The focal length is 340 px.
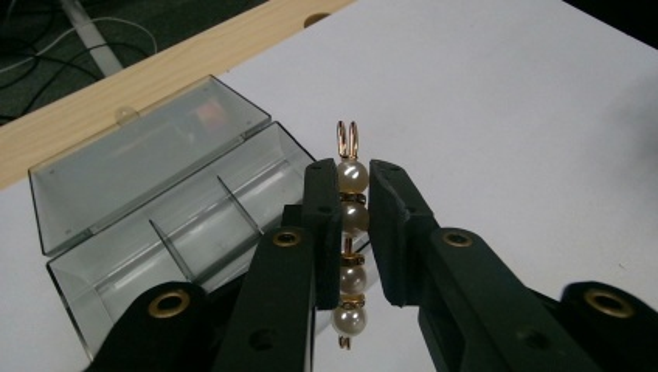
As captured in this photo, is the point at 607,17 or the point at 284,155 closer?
the point at 284,155

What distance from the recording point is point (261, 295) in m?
0.059

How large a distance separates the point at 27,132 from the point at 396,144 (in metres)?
0.369

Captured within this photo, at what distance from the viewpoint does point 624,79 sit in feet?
1.192

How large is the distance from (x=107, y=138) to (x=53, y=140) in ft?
0.253

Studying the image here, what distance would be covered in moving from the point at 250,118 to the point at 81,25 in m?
1.519

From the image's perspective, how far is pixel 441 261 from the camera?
69 mm

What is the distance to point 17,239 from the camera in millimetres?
261

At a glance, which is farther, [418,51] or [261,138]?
[418,51]

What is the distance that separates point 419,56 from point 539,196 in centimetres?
18.9

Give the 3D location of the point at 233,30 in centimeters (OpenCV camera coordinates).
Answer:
(-11.8, -19.3, 41.4)

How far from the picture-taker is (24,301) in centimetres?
24.0

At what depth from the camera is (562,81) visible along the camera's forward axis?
35.8 centimetres

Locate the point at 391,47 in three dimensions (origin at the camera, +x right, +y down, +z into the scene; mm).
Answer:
(70, -155, 374)

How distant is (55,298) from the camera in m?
0.241

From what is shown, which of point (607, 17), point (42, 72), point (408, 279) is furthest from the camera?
point (42, 72)

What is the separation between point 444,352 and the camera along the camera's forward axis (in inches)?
2.71
